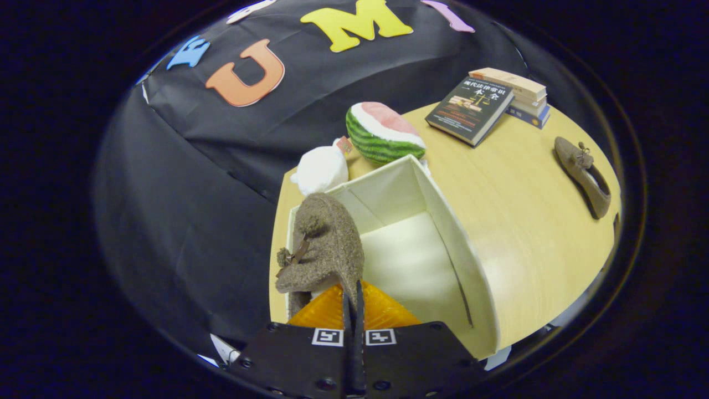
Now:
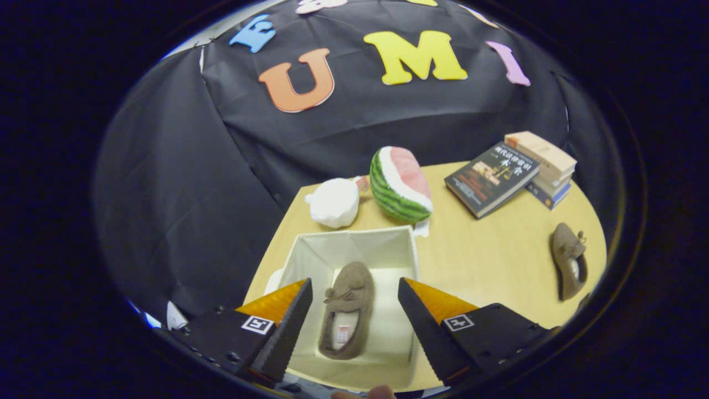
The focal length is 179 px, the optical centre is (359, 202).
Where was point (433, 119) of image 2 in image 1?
[392, 71]
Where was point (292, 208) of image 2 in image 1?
[282, 196]
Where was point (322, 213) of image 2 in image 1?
[311, 186]
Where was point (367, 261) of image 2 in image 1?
[376, 216]
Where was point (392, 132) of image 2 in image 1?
[357, 93]
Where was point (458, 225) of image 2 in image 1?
[457, 157]
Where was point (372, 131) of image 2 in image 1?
[337, 97]
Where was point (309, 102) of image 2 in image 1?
[264, 90]
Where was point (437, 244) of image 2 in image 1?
[443, 178]
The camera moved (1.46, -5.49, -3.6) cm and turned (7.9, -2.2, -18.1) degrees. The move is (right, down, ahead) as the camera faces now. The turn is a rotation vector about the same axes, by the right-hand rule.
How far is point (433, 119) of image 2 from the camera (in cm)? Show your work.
Same point in image 1: (392, 71)
Lens distortion: too large to triangulate
Estimated depth ≈ 57.2 cm
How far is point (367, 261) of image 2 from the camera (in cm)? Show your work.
Same point in image 1: (376, 216)
Lens distortion: too large to triangulate
Estimated depth ≈ 33.0 cm
